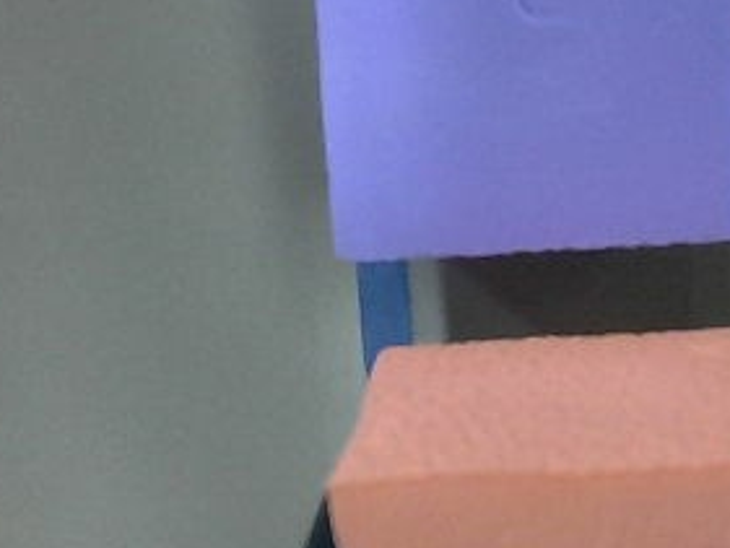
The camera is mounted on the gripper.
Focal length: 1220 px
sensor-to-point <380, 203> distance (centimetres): 17.1
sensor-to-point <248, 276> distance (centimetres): 24.2
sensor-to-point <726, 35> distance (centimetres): 15.9
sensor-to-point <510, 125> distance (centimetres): 16.6
